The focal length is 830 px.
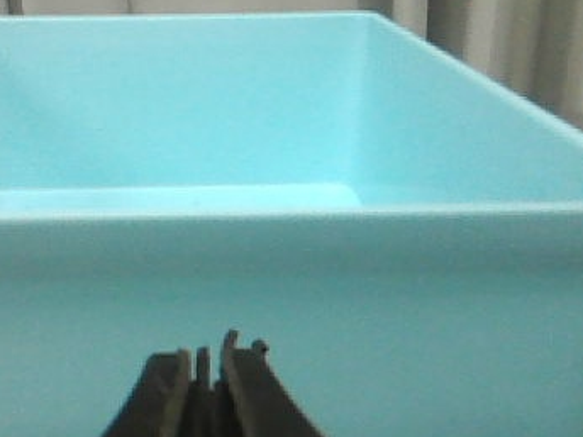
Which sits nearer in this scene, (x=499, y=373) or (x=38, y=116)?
(x=499, y=373)

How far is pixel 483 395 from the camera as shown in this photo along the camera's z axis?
0.201 metres

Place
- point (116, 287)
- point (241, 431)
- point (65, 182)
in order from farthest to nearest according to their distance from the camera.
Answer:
point (65, 182), point (116, 287), point (241, 431)

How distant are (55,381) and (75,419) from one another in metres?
0.011

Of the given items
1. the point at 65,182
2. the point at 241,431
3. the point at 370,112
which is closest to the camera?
the point at 241,431

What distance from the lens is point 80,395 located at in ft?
0.622

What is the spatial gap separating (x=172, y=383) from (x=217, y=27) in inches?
14.93

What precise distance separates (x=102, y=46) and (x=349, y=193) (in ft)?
0.537

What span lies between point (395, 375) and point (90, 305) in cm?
7.2

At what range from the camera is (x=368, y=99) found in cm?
45.1

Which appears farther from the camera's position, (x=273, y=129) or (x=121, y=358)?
(x=273, y=129)

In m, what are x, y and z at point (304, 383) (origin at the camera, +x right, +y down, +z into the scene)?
(0.003, 0.038, 0.195)

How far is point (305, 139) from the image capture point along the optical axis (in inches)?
19.22

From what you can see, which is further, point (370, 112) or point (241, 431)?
point (370, 112)

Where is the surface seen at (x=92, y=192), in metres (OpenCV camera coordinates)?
(-0.117, -0.015, 0.480)

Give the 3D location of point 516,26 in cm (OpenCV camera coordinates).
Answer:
(17.9, -15.5, 69.6)

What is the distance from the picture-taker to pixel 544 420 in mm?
207

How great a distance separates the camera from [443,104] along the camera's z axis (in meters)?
0.331

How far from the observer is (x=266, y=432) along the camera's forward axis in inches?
3.56

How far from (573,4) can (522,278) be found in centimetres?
56.8

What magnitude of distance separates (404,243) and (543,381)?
52 millimetres

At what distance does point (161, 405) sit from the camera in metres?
0.097

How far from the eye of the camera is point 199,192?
485 mm
